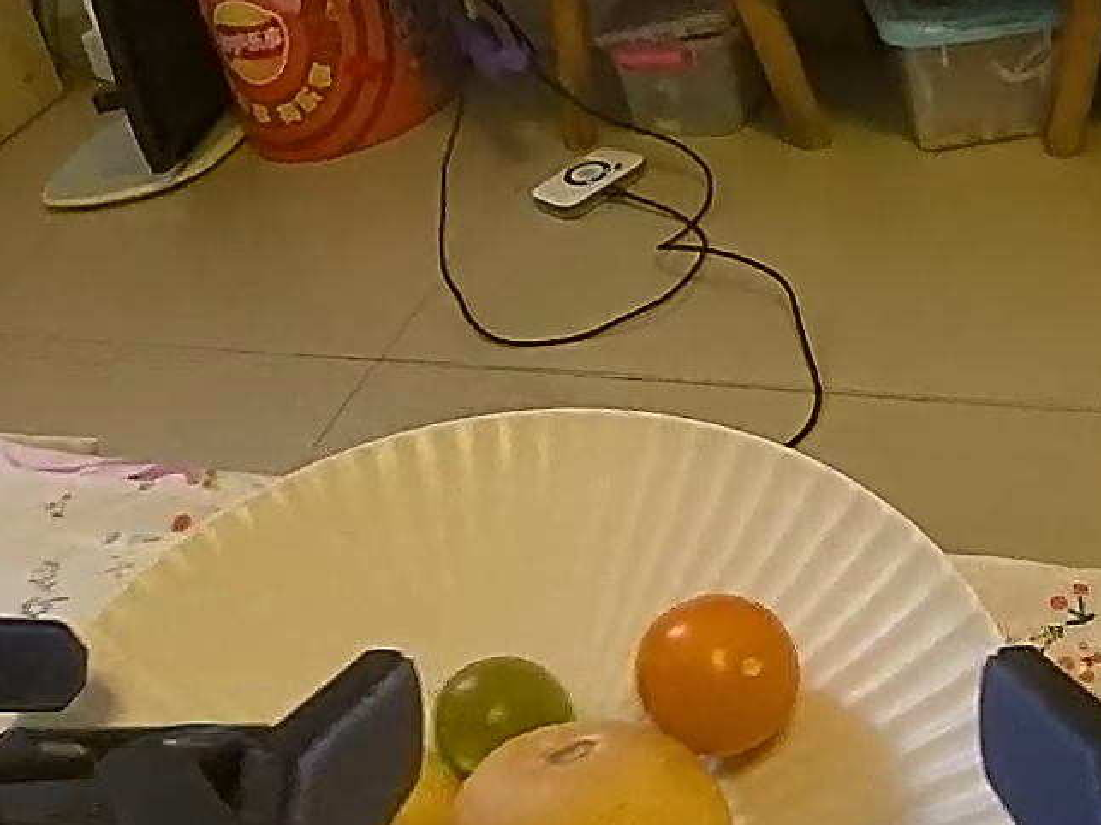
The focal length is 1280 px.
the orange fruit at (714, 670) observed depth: 8.9 inches.
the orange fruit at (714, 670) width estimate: 1.2 inches.
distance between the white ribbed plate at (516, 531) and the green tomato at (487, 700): 2.0 inches.
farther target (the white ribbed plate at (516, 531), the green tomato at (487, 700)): The white ribbed plate.
